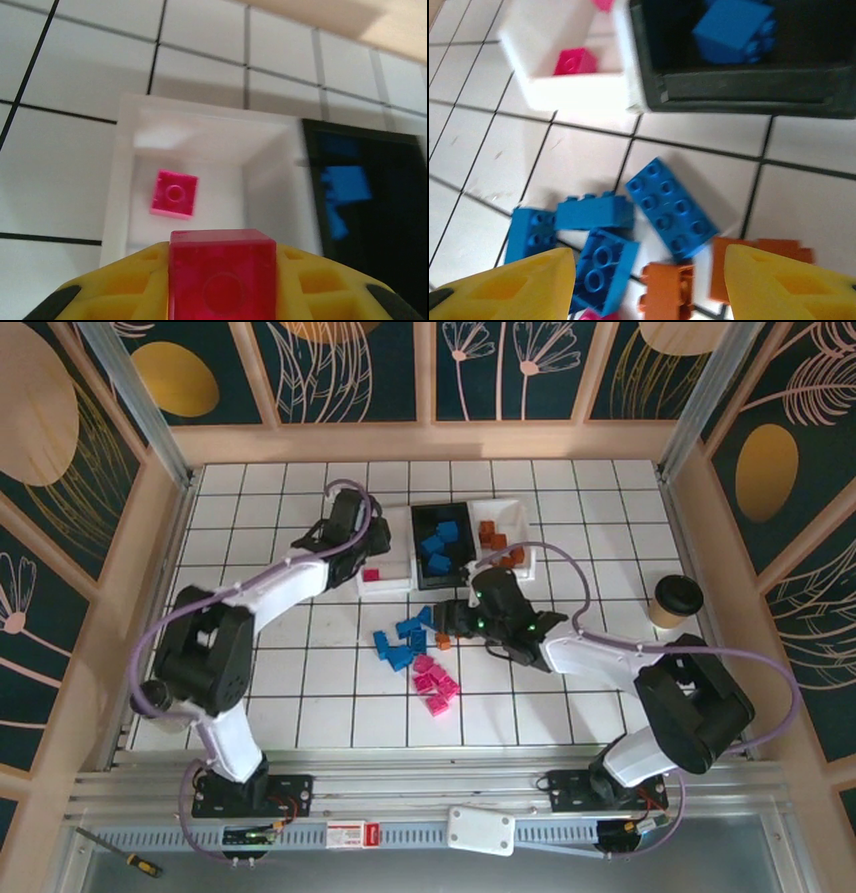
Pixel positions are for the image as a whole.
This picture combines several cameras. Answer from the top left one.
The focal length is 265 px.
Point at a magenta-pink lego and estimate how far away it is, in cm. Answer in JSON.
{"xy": [222, 256], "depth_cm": 6.2}
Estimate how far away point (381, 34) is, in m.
0.37
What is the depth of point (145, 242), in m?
0.20
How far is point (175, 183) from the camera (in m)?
0.21
